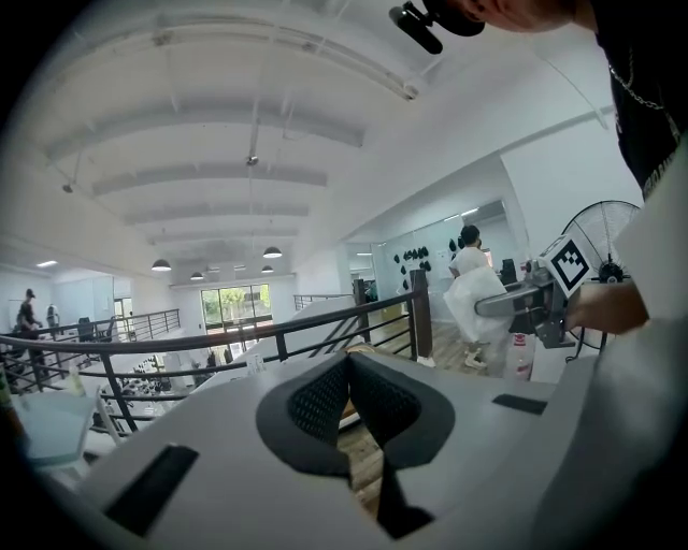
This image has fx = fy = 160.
checking depth order, the spot at pixel 326,133 or the spot at pixel 267,160 nearer the camera? Reply in plain English. -> It's the spot at pixel 326,133.
The spot at pixel 363,200 and the spot at pixel 224,377: which of them is farther from the lens? Reply in plain English. -> Looks like the spot at pixel 363,200.
I want to know how far the spot at pixel 450,348 is from the camera. No need to be exact. Reply in plain English. -> 2.1 metres from the camera.
For my depth test, please say which of the spot at pixel 360,144 and the spot at pixel 390,234 is the farther object. Reply in plain English. -> The spot at pixel 390,234 is the more distant one.
Checking: how far is the spot at pixel 450,348 from the spot at pixel 363,200? No need to be exact. Reply in plain English. -> The distance is about 2.8 metres.
Estimate the distance that separates the spot at pixel 326,133 and the spot at pixel 267,160. No need to be exact. Reply in plain English. -> That's roughly 1.3 metres.
